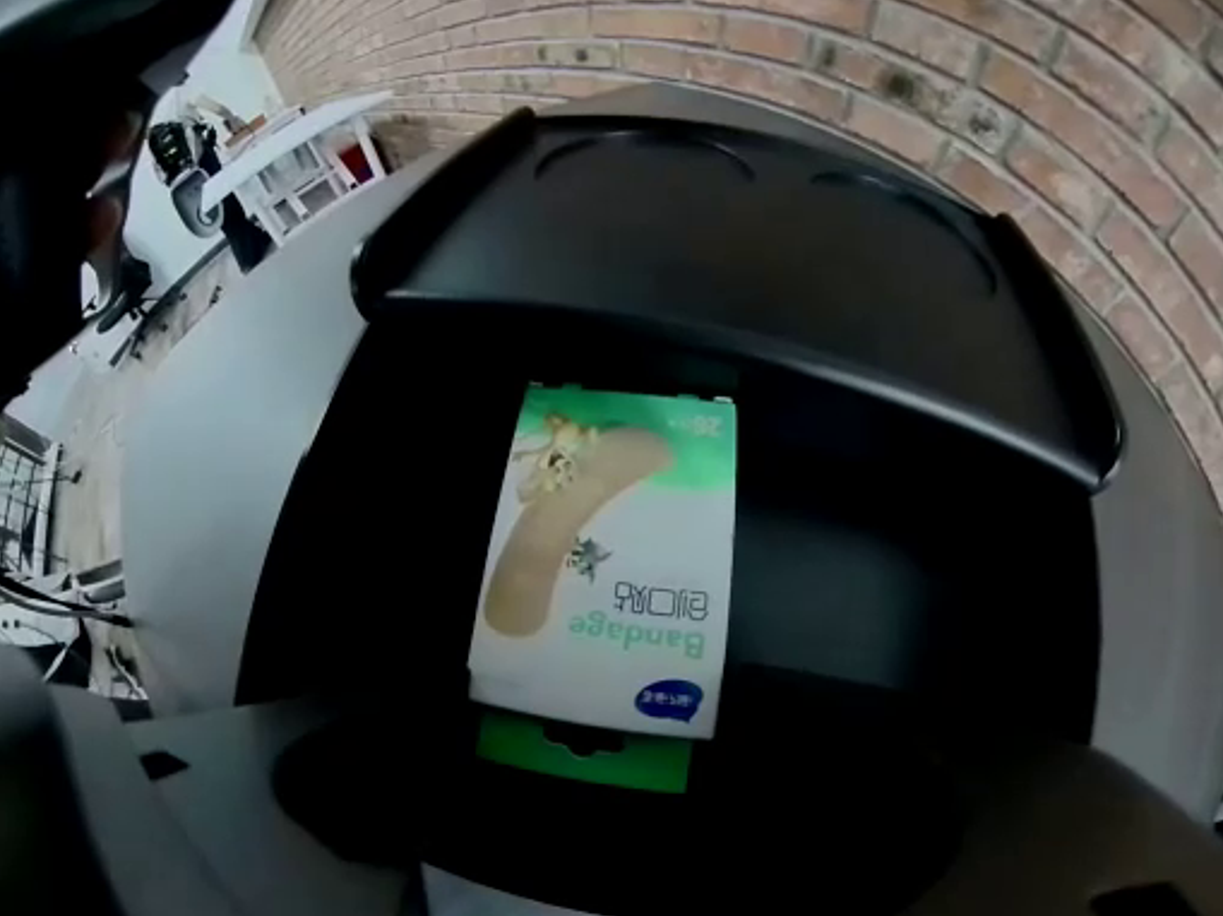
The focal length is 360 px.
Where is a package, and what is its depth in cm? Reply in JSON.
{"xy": [601, 604], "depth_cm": 8.4}
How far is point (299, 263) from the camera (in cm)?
21.3
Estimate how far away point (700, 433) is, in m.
0.094
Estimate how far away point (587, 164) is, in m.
0.113
